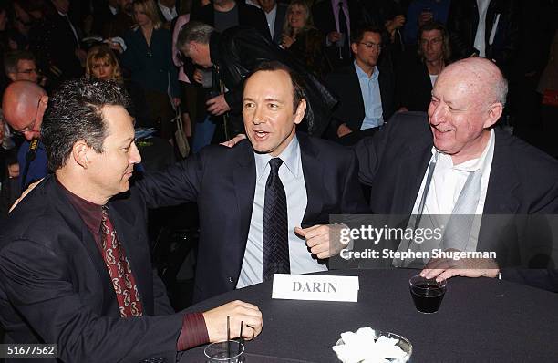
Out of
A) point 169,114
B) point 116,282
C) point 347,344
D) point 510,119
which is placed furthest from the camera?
point 510,119

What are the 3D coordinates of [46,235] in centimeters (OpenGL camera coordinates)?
(-77, -18, -205)

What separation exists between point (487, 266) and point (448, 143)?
710mm

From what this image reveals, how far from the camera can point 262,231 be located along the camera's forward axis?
2.80 metres

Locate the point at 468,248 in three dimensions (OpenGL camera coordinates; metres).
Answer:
(0.86, -0.31, -2.84)

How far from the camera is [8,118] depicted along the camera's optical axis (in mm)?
3994

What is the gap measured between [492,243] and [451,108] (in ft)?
2.10

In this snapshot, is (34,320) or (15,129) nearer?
(34,320)

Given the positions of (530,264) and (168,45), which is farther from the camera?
(168,45)

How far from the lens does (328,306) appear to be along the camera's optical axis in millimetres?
2129

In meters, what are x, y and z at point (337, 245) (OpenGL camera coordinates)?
(0.24, -0.27, -2.58)

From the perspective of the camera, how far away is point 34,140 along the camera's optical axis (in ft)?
12.7

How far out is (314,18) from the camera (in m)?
6.79

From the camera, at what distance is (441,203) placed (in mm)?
2965

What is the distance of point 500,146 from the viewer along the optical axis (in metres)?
2.90

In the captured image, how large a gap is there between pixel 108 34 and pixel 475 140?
578cm

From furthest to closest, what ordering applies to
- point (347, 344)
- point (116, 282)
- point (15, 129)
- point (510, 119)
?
1. point (510, 119)
2. point (15, 129)
3. point (116, 282)
4. point (347, 344)

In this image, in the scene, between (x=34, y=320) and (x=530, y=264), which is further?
(x=530, y=264)

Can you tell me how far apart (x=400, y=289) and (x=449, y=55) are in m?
4.31

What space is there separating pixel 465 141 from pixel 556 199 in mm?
466

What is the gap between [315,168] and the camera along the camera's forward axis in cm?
291

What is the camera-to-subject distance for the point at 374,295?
7.27ft

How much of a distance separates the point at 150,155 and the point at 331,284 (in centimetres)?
267
